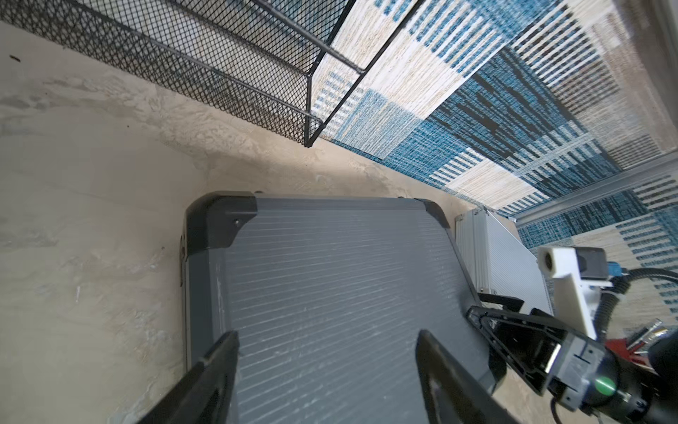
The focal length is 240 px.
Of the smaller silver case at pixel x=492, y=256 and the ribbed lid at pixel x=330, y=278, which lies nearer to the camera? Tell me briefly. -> The ribbed lid, by the look of it.
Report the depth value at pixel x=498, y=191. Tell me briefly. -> 61.6 cm from the camera.
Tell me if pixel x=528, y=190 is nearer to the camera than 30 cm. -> Nope.
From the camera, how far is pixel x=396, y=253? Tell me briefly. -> Somewhere near 24.0 cm.
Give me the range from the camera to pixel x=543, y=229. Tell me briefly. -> Looks like 72.7 cm.
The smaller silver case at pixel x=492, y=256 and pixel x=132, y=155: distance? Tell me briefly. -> About 55.1 cm apart.
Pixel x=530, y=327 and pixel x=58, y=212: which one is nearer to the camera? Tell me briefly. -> Pixel x=58, y=212 is nearer the lens.
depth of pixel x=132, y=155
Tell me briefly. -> Looks like 24.5 cm.
